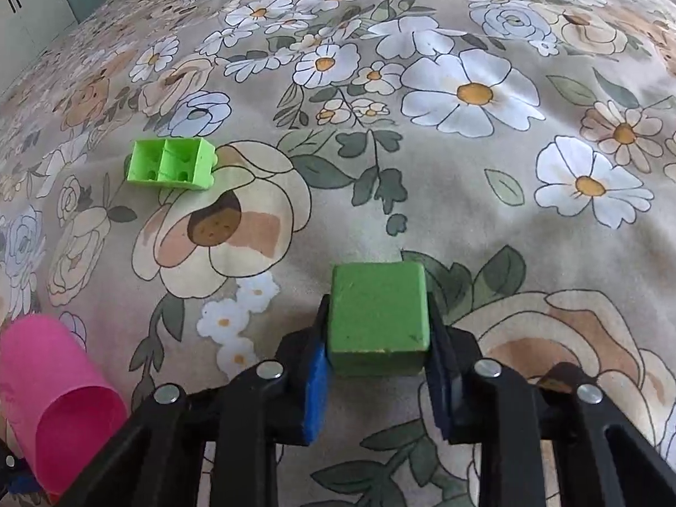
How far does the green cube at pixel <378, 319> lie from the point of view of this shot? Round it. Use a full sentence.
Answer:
From the lens, the green cube at pixel <378, 319> is about 9 cm away.
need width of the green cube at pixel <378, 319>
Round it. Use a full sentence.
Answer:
Measured across, the green cube at pixel <378, 319> comes to 3 cm.
